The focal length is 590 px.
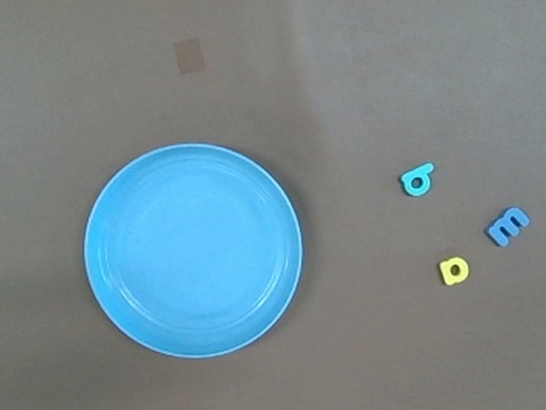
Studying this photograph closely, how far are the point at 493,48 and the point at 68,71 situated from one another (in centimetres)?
39.3

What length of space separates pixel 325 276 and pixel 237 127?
0.535 ft

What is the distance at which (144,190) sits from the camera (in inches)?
21.61

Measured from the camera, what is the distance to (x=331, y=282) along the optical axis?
56.9 cm

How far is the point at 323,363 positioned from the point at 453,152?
23.8 cm

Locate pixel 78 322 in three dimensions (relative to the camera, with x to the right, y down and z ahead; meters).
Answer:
(-0.187, 0.113, 0.567)

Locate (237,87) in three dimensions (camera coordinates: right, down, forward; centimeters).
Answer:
(-3.3, -10.8, 55.0)

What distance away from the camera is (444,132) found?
55.8cm

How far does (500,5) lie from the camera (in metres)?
0.55

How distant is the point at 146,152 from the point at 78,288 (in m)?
0.15

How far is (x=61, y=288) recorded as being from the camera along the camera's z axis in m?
0.56

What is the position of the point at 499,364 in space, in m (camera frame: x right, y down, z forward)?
(0.224, 0.158, 0.581)

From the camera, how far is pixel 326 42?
548 millimetres

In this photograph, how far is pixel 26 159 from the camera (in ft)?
1.81

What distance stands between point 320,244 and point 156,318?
17.1 cm

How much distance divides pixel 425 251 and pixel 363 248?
6.1cm

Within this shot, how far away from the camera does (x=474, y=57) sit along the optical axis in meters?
0.55

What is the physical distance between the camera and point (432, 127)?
1.829ft
